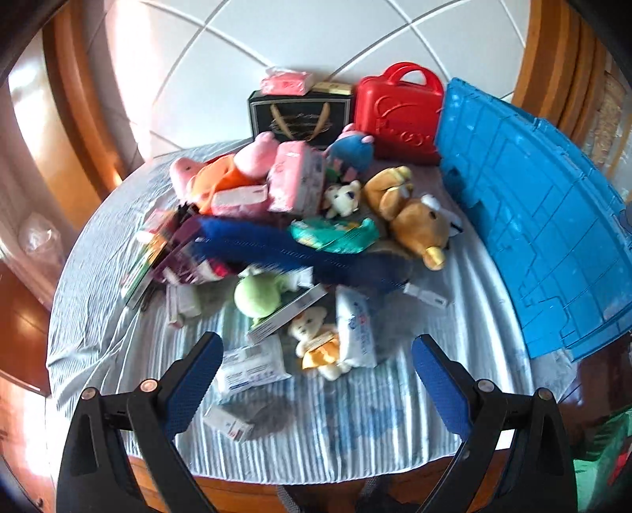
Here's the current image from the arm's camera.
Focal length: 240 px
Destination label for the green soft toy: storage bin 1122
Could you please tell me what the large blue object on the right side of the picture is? A plastic crate
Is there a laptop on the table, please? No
Determine whether the box at column 300, row 118 is positioned at a distance of less than 30 centimeters from the camera. (yes/no) No.
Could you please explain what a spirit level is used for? A spirit level is used to check whether a surface is perfectly horizontal or vertical.
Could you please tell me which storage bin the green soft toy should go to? Storage bin 1122
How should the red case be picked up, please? By its top handle
